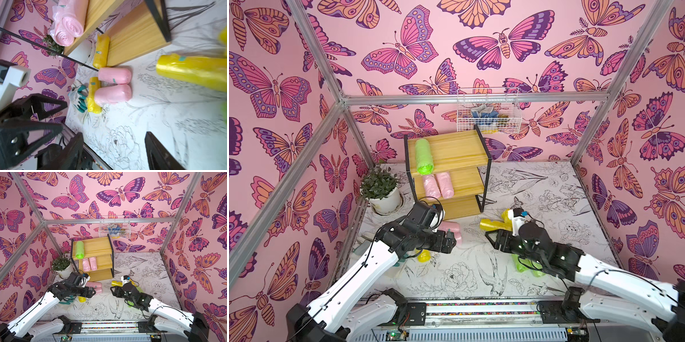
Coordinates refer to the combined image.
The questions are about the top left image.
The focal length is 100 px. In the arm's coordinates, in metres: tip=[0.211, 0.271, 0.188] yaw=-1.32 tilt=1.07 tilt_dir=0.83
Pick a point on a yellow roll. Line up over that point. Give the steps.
Yellow roll: at (101, 51)
Spot straight below the gripper: (171, 129)
Error right in the image: about -0.193 m
Error up in the image: about 0.269 m
Image right, in the arm's axes = (cos(yaw), sin(yaw)) = (cos(-1.32), sin(-1.32)) = (0.248, -0.969)
Image up, in the arm's axes = (-sin(yaw), cos(yaw)) = (0.969, 0.248)
Move = error right * image right + error up * image up = -0.193 * (0.248, -0.969) + 0.269 * (0.969, 0.248) = (0.213, 0.254) m
Target = tip + move = (0.211, 0.271) + (0.213, 0.254) = (0.424, 0.525) m
Distance to move = sqrt(0.213^2 + 0.254^2) = 0.331 m
Already lined up (within 0.02 m)? 0.331 >= 0.02, so no
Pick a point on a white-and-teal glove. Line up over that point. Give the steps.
White-and-teal glove: at (78, 97)
Spot straight below the gripper: (171, 129)
Error right in the image: about -0.395 m
Error up in the image: about 0.124 m
Image right, in the arm's axes = (cos(yaw), sin(yaw)) = (cos(-1.32), sin(-1.32)) = (0.248, -0.969)
Image up, in the arm's axes = (-sin(yaw), cos(yaw)) = (0.969, 0.248)
Move = error right * image right + error up * image up = -0.395 * (0.248, -0.969) + 0.124 * (0.969, 0.248) = (0.022, 0.414) m
Target = tip + move = (0.211, 0.271) + (0.022, 0.414) = (0.233, 0.685) m
Distance to move = sqrt(0.022^2 + 0.414^2) = 0.415 m
Already lined up (within 0.02 m)? 0.415 >= 0.02, so no
